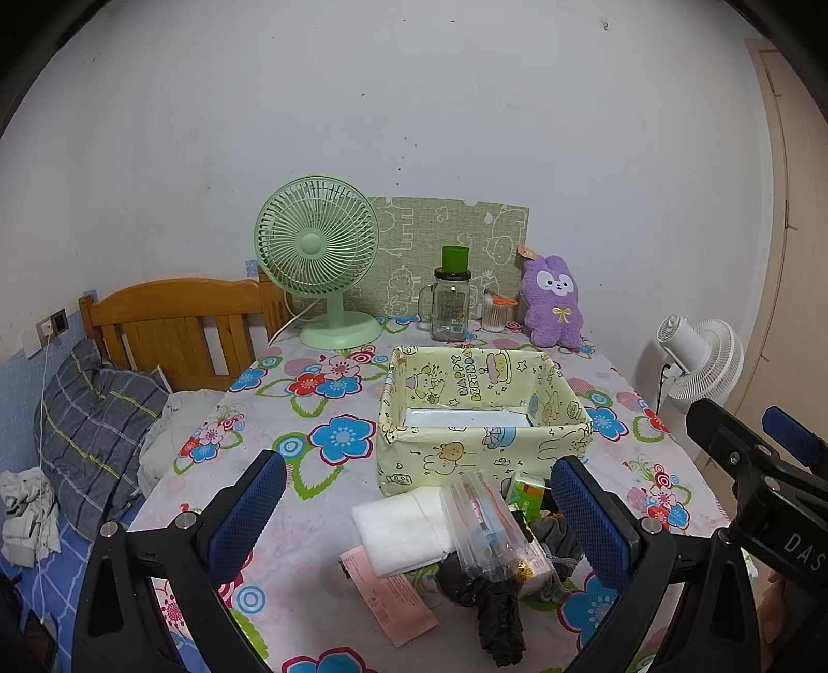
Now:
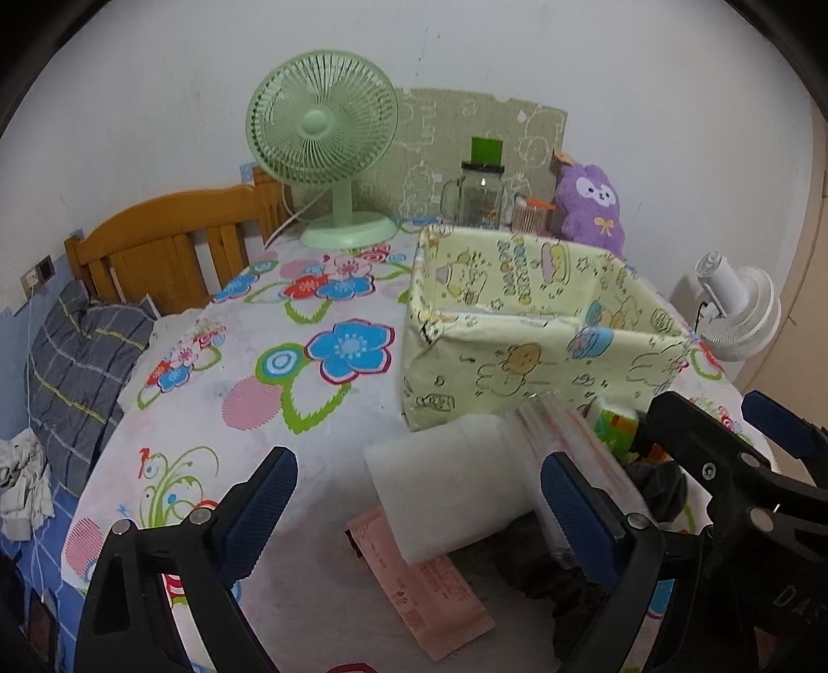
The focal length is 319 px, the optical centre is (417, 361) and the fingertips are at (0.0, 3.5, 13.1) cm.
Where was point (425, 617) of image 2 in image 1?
[390, 615]
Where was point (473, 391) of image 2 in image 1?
[422, 472]
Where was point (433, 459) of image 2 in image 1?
[394, 515]
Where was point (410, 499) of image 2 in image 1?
[379, 538]
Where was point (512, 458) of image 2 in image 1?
[447, 514]
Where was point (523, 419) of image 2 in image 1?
[455, 490]
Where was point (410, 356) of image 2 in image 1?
[379, 451]
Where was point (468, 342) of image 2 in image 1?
[414, 443]
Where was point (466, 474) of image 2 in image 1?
[415, 524]
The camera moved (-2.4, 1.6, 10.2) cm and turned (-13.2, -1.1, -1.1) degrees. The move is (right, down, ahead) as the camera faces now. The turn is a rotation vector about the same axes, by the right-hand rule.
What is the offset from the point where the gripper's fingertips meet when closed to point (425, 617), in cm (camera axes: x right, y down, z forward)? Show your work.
Match in image 1: (390, 615)
Lens distortion: too large to triangulate
Estimated depth ~ 12.1 cm
Right of the camera ~ 0.4 cm
Down from the camera ~ 12.7 cm
From the fingertips = (right, down, depth) - fingertips = (0.4, 12.7, 12.1) - (0.0, 3.5, 13.1) = (0.4, 9.2, -1.0) cm
Would closing now pinch that exact spot? no
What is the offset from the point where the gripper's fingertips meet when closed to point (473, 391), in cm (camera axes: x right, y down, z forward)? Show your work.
Match in image 1: (422, 472)
Lens distortion: small
With the camera's turn undone = (422, 472) rotated by (13.2, 1.1, 1.1) degrees = (426, 395)
Parallax in x = 426 - 473 = -47 px
Pixels from centre = 426 - 417 = 9 px
Depth = (focal length * move right - pixels from centre * move ahead) / parallax = (319 * (-2.4) - 9 * 10.2) / (-47) = (-765.6 - 91.8) / (-47) = -857.4 / (-47) = 18.2 cm
Right of the camera = (x - centre x) * depth / focal length = (473 - 417) * 18.2 / 319 = 3.2 cm
Down from the camera = (y - centre y) * depth / focal length = (391 - 361) * 18.2 / 319 = 1.7 cm
From the fingertips = (right, down, depth) - fingertips = (3.2, 1.7, 18.2) - (0.0, 3.5, 13.1) = (3.2, -1.8, 5.1) cm
Would closing now pinch that exact spot? no
